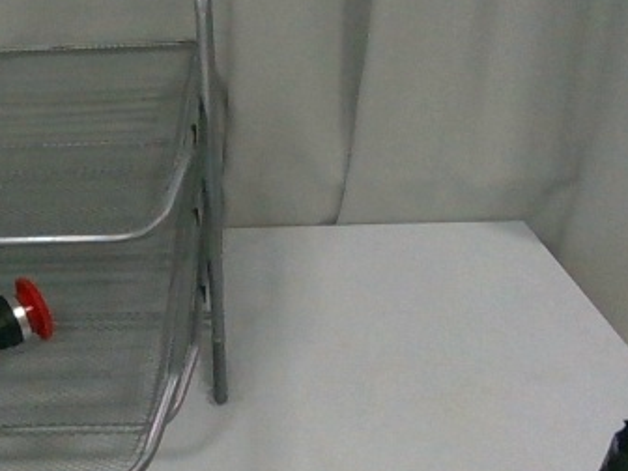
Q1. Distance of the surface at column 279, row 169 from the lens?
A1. 72.5 centimeters

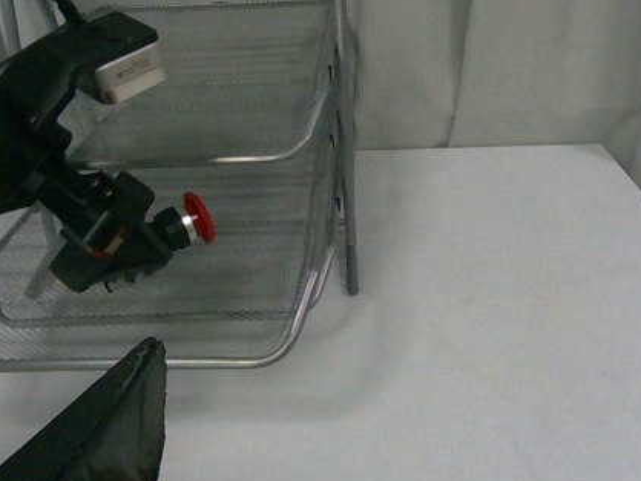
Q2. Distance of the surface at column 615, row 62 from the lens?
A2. 66.6 centimeters

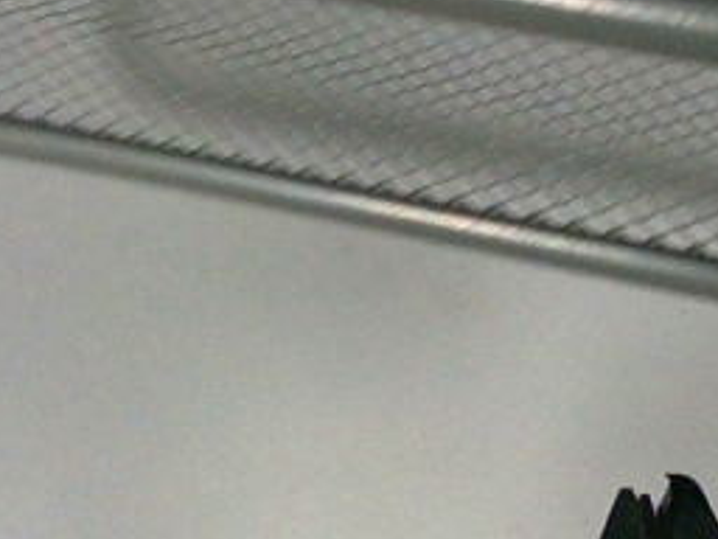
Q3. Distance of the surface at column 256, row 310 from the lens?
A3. 22.3 centimeters

